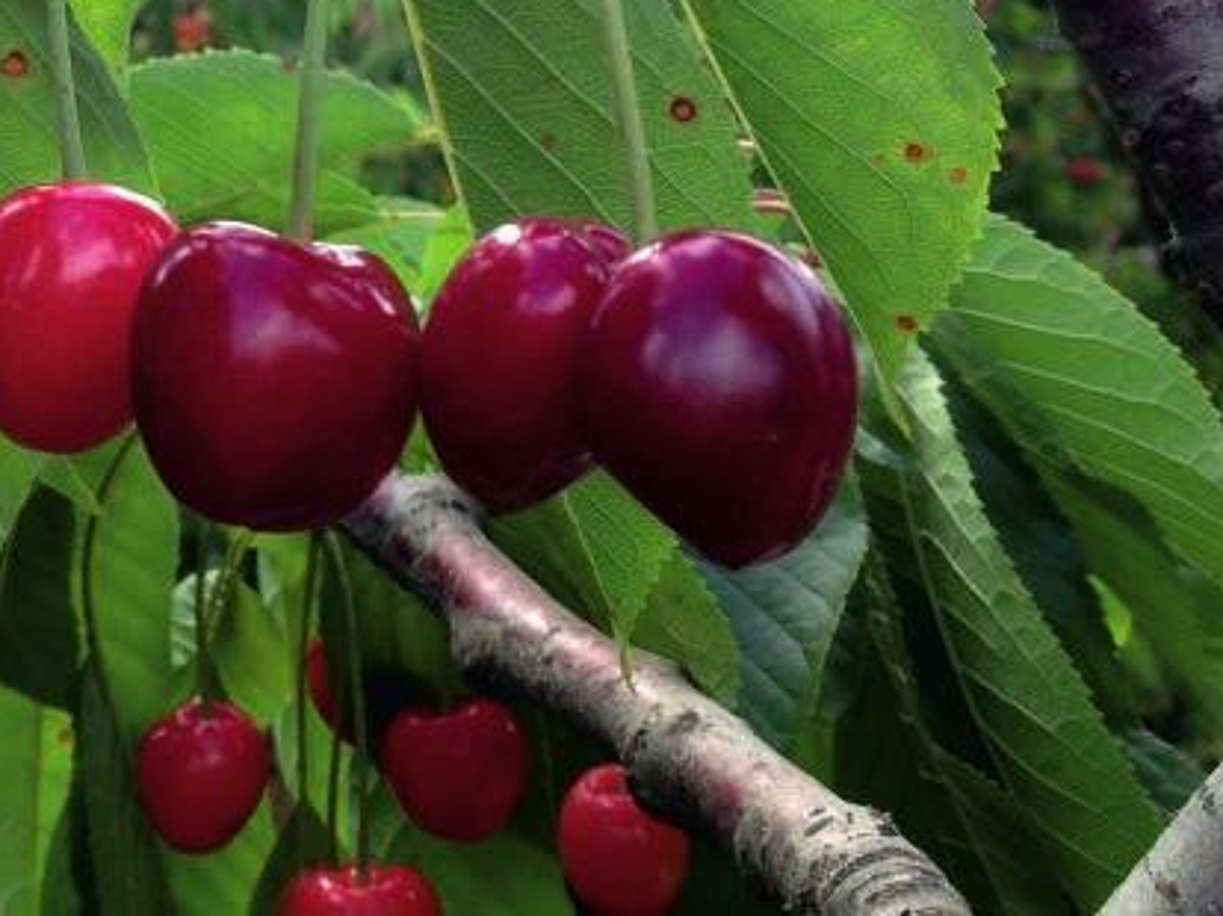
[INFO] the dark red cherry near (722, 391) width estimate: 2 centimetres
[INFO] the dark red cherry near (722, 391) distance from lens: 27 centimetres
